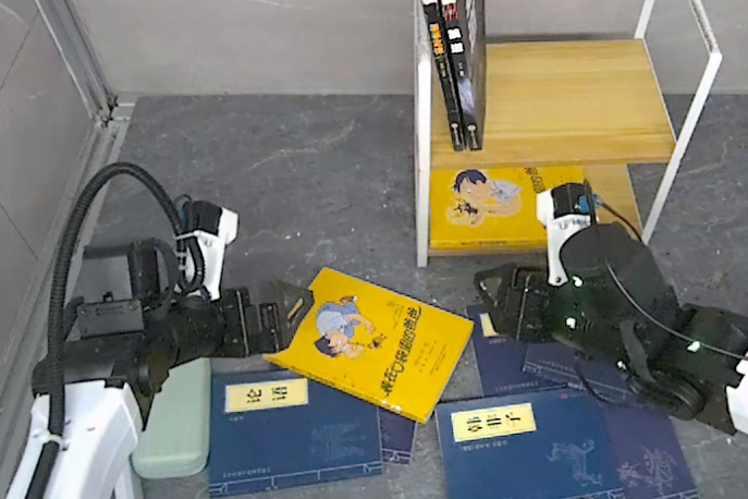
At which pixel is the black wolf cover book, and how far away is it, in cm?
(477, 94), 83.9 cm
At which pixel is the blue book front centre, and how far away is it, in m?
(522, 459), 0.867 m
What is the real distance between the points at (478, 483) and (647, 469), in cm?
18.5
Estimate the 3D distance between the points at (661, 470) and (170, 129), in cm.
82.7
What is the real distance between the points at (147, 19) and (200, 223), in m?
0.537
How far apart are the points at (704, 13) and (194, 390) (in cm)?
68.9
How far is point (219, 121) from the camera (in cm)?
121.4
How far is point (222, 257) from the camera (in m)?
0.748
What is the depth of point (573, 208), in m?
0.718
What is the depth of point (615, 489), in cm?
83.9
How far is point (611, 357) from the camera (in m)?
0.643
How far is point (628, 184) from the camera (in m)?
1.089
